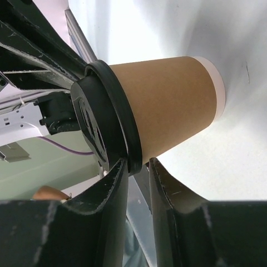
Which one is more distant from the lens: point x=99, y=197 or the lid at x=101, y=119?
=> The lid at x=101, y=119
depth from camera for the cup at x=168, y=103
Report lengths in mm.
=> 133 millimeters
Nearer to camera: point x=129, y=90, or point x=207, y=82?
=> Point x=129, y=90
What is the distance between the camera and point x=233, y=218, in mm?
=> 31 millimeters
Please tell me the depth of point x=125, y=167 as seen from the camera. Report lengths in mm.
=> 122 millimeters
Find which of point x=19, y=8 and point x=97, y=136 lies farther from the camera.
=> Point x=19, y=8
